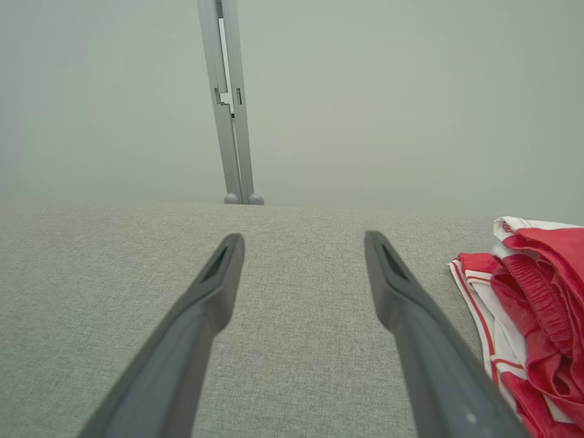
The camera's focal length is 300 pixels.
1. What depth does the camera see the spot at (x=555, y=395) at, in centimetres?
~16.7 centimetres
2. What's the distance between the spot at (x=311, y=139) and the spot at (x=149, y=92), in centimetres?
~39.8 centimetres
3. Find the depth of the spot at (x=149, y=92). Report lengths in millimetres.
~703 millimetres
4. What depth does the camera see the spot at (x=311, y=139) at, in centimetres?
~71.4 centimetres
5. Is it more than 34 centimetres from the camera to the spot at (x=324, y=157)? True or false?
true
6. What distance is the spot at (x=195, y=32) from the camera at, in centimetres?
~63.0 centimetres
